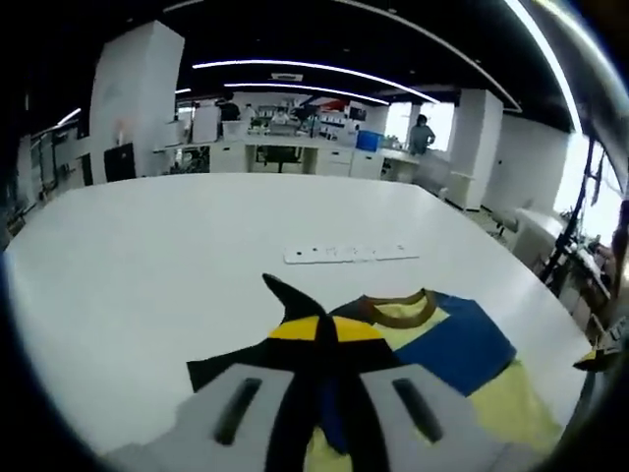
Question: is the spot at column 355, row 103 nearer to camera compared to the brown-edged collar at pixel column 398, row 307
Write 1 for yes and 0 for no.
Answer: 0

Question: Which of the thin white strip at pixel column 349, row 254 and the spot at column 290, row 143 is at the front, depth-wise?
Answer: The thin white strip at pixel column 349, row 254

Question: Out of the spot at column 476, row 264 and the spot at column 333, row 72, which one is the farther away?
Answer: The spot at column 333, row 72

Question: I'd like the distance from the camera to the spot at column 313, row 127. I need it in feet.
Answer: 17.2 ft

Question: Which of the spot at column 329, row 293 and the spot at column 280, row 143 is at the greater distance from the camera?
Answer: The spot at column 280, row 143

